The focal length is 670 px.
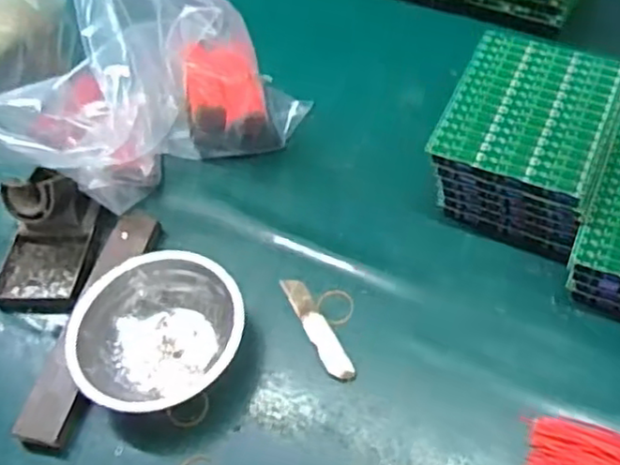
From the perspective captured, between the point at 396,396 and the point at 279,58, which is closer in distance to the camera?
the point at 396,396

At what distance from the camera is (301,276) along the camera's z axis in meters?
0.553

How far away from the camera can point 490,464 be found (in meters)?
0.449

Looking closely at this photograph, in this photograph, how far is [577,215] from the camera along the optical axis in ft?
1.616

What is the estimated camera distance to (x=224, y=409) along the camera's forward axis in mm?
499

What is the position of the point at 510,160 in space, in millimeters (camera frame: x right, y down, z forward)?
(156, -56, 504)

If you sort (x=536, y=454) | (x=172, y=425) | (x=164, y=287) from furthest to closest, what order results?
(x=164, y=287)
(x=172, y=425)
(x=536, y=454)

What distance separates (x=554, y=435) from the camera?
0.451 meters

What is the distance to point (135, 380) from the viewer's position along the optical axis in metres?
0.519

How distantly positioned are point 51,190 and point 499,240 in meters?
0.370

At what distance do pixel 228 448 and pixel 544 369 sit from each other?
9.46 inches

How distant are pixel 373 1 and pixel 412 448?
49.7cm

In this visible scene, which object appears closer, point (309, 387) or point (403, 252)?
point (309, 387)

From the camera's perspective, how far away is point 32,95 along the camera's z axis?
48.3cm

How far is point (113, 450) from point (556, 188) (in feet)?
1.234

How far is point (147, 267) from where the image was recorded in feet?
1.766

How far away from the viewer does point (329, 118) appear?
2.139 feet

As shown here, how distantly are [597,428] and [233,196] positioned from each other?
1.200 ft

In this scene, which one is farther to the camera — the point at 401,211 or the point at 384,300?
the point at 401,211

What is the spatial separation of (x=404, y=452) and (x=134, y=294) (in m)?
0.242

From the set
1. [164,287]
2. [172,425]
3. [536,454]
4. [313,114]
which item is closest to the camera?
[536,454]

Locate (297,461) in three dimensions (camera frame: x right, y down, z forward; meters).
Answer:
(-0.008, 0.164, 0.472)

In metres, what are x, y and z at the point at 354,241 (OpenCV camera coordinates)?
(0.039, 0.008, 0.576)
